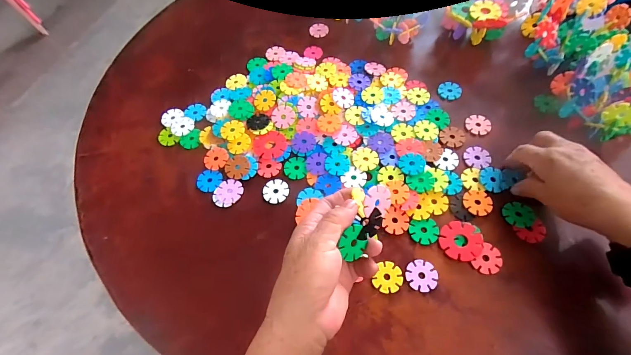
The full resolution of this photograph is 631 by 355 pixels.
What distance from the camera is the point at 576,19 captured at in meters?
0.441

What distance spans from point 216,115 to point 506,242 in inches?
15.48

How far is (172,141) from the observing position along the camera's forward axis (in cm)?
43.0

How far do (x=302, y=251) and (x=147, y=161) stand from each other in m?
0.290

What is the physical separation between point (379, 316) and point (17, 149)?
137.2 cm

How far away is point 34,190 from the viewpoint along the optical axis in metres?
0.918

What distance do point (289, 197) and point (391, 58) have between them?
0.907 ft

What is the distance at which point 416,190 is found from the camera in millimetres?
367

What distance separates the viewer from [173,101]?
46.6 centimetres

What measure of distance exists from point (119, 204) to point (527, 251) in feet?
1.540

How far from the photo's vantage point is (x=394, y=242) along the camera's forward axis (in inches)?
13.71

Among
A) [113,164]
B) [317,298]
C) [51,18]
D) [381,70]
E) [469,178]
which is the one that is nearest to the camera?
[317,298]

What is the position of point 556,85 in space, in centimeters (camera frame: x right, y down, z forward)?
(29.6, -11.3, 38.8)

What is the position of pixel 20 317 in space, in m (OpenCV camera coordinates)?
(-0.801, 0.379, 0.856)

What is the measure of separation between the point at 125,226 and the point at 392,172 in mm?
324

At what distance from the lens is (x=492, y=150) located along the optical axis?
1.295 ft

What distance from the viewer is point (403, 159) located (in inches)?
15.28

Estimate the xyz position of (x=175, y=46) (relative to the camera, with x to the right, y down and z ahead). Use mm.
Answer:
(-229, -214, 516)

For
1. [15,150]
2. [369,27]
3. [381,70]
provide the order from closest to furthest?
[381,70] < [369,27] < [15,150]

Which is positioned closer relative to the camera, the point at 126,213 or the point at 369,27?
the point at 126,213

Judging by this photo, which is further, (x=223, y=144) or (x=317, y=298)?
(x=223, y=144)

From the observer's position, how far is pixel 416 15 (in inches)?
19.15

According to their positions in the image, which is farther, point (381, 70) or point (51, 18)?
point (51, 18)
